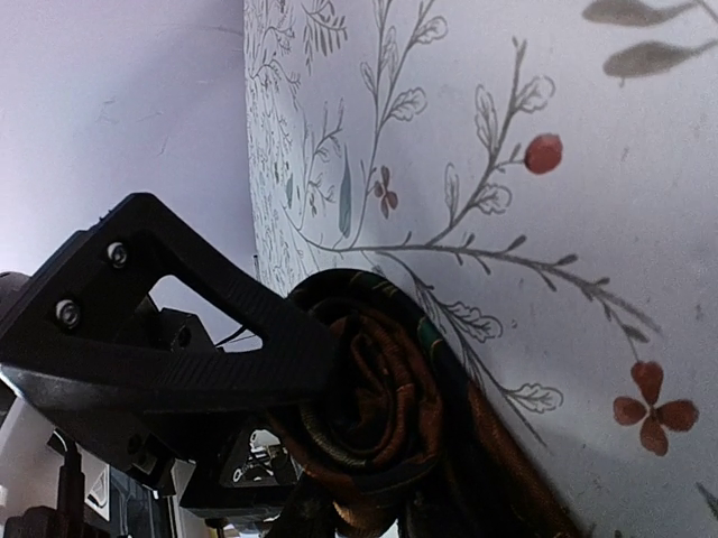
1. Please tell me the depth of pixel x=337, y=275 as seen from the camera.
103 mm
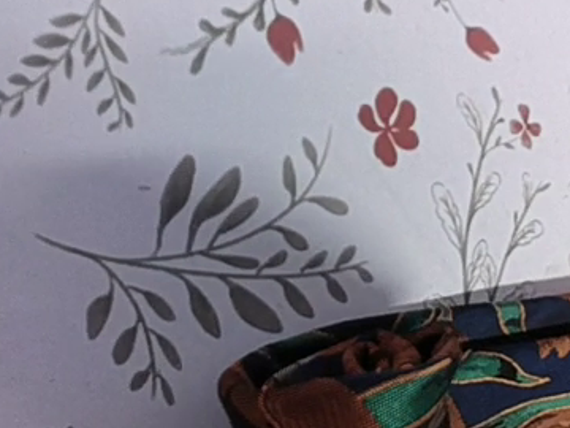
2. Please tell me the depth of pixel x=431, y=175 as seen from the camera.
125 mm
